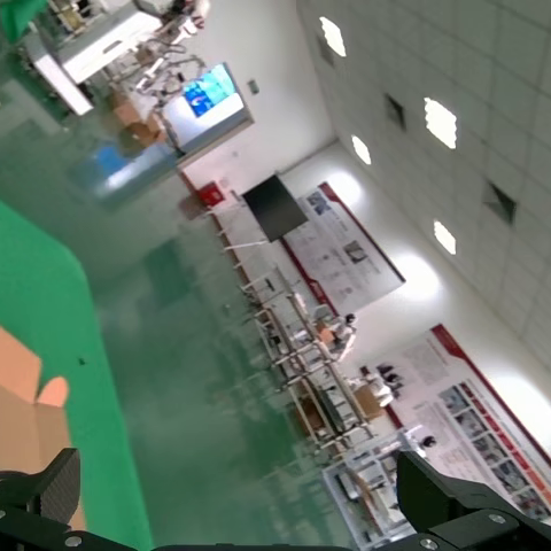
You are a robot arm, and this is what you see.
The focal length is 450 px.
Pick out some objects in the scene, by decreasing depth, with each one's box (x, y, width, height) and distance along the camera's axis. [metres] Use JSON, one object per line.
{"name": "red box", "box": [197, 181, 28, 27], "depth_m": 6.663}
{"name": "ceiling light", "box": [352, 135, 20, 30], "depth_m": 6.581}
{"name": "blue display screen", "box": [184, 64, 52, 53], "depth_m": 6.384}
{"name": "black television screen", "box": [243, 176, 65, 66], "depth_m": 6.332}
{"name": "wall poster", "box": [282, 184, 123, 131], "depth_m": 6.095}
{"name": "open cardboard box", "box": [110, 90, 56, 58], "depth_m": 6.082}
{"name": "ceiling light", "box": [434, 220, 23, 35], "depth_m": 5.637}
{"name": "ceiling light", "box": [320, 17, 26, 40], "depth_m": 5.631}
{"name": "metal rack", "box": [241, 267, 132, 184], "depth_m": 5.445}
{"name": "ceiling light", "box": [425, 98, 32, 51], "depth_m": 4.571}
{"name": "metal rack", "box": [323, 427, 97, 124], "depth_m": 4.445}
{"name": "white table", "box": [22, 32, 72, 84], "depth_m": 3.607}

